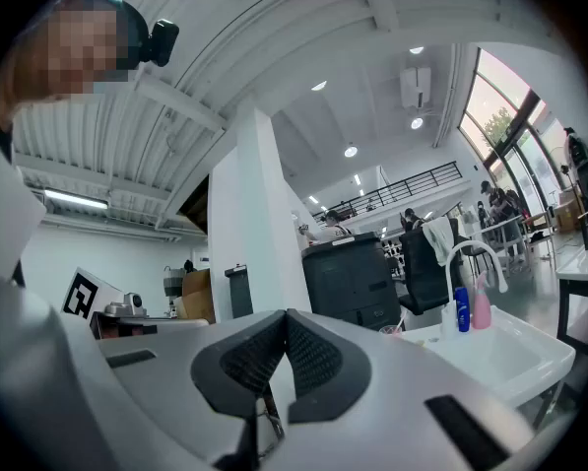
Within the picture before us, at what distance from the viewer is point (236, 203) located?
1.853 meters

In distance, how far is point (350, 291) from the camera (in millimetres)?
801

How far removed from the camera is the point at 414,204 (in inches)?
186.39

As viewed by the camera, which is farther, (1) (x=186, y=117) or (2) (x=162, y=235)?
(2) (x=162, y=235)

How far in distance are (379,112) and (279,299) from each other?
647.7cm

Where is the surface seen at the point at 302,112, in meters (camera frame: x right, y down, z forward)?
(0.311, -4.056, 4.108)

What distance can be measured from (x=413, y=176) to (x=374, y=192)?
171.2 cm

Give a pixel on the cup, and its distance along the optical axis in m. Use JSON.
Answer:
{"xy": [389, 329], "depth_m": 0.506}

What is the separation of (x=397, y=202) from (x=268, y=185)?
600.1cm

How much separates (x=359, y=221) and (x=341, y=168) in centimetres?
257.7

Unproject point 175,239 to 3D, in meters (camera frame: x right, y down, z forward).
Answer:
(-2.951, 0.108, 3.129)

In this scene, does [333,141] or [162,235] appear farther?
[333,141]

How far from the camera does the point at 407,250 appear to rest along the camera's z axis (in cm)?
88.7

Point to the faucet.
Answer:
(502, 282)

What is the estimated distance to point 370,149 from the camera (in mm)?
5499

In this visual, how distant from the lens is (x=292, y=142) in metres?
5.194

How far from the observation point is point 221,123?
1254mm

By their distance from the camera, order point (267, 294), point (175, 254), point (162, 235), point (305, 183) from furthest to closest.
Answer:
point (305, 183)
point (175, 254)
point (162, 235)
point (267, 294)

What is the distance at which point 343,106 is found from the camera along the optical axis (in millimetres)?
3834
